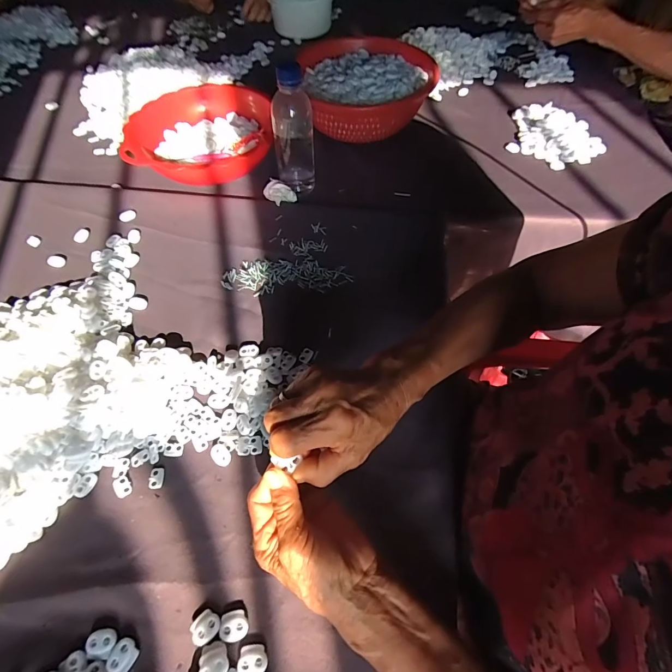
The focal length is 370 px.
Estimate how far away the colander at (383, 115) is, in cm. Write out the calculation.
Opposite edges: (301, 67), (439, 67)
Real size ≈ 24.9 cm
Size in pixels = 439 − 301 = 138 px
Distance from the camera = focal length × real size ÷ size in pixels = 370 × 24.9 ÷ 138 = 66.8 cm
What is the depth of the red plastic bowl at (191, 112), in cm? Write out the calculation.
Opposite edges: (122, 138), (273, 138)
Real size ≈ 25.4 cm
Size in pixels = 273 − 122 = 151 px
Distance from the camera = focal length × real size ÷ size in pixels = 370 × 25.4 ÷ 151 = 62.2 cm
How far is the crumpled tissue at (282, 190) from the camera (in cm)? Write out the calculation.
Opposite edges: (267, 183), (296, 202)
Real size ≈ 5.4 cm
Size in pixels = √((296 − 267)² + (202 − 183)²) = 35 px
Distance from the camera = focal length × real size ÷ size in pixels = 370 × 5.4 ÷ 35 = 57.1 cm
